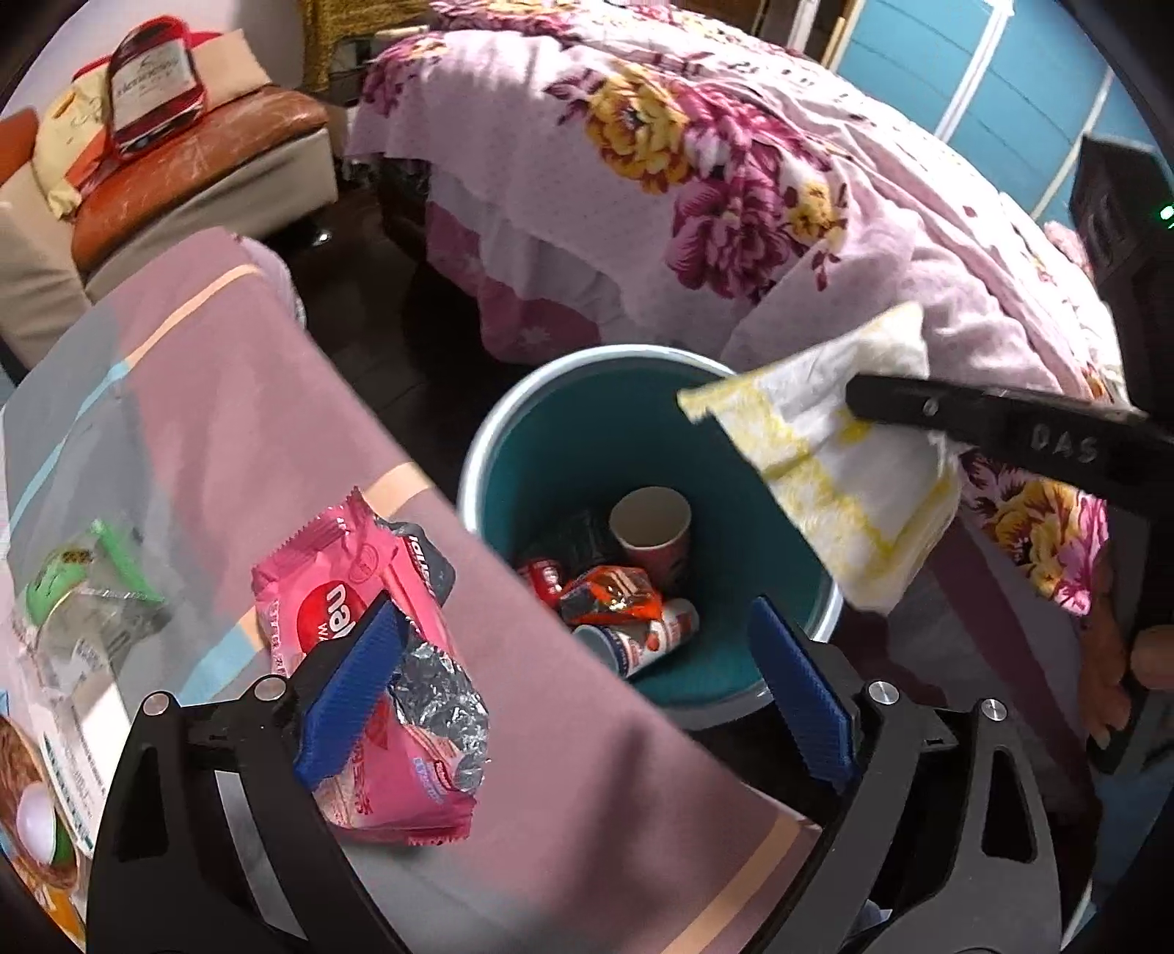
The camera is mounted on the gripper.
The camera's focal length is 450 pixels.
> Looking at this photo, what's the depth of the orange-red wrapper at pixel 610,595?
About 34.1 cm from the camera.
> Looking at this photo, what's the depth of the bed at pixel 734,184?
About 25.6 cm from the camera.
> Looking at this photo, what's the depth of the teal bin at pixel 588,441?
About 35.1 cm from the camera.
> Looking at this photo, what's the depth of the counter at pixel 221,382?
About 17.5 cm from the camera.
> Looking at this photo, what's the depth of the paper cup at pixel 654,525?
About 38.8 cm from the camera.
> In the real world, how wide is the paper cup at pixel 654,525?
The paper cup at pixel 654,525: about 8.1 cm.
